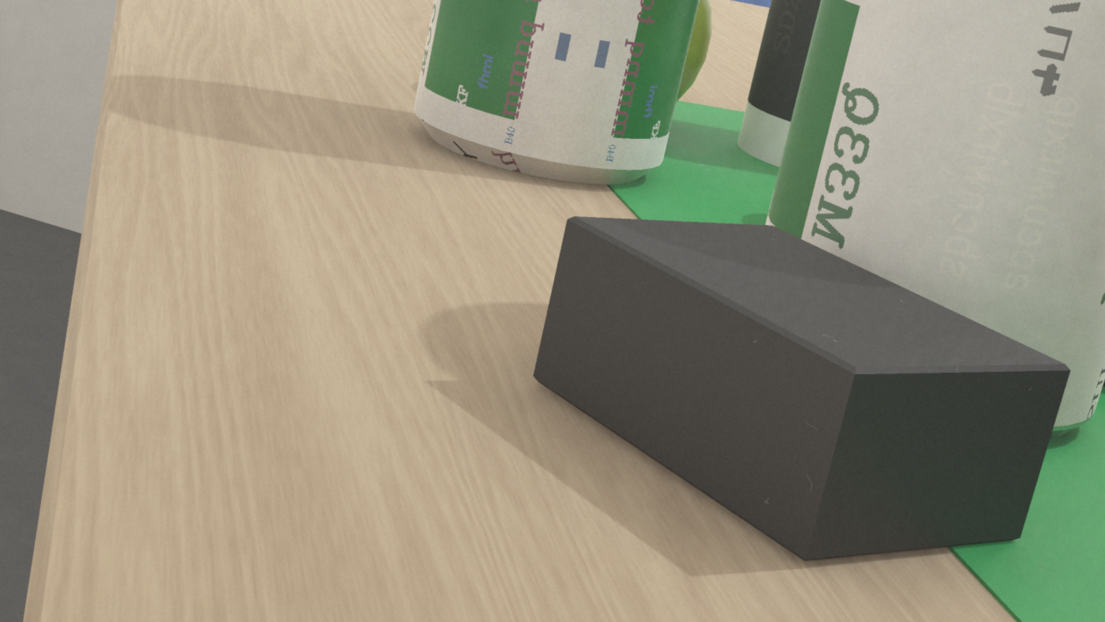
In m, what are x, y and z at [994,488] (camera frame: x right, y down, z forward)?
(0.071, 0.029, 0.299)

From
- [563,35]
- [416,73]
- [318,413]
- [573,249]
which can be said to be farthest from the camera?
[416,73]

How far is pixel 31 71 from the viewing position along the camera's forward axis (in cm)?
346.9

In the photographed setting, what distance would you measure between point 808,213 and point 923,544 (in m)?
0.088

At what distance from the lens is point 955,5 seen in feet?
1.103

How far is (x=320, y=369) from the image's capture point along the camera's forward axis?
1.052ft

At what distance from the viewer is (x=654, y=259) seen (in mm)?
310

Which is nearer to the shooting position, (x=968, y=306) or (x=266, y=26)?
(x=968, y=306)

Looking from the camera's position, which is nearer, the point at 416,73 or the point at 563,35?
the point at 563,35

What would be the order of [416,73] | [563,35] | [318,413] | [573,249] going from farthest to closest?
[416,73], [563,35], [573,249], [318,413]

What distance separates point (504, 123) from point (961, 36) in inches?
7.25

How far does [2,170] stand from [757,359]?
134.90 inches

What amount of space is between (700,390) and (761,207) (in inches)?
9.41

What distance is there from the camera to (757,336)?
0.288m

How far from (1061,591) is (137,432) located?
0.144 meters

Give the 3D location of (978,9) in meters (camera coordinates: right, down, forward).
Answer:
(0.076, -0.054, 0.334)

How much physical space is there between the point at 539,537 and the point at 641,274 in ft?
0.194

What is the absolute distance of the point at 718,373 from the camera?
29.5 cm

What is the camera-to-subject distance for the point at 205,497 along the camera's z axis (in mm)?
259

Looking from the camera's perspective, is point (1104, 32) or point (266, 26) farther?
point (266, 26)

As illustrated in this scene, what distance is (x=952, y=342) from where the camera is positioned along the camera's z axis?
0.298 m

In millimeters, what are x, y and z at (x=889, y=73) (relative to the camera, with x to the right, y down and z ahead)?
(62, -44, 345)

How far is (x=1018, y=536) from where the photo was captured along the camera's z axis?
0.307 meters
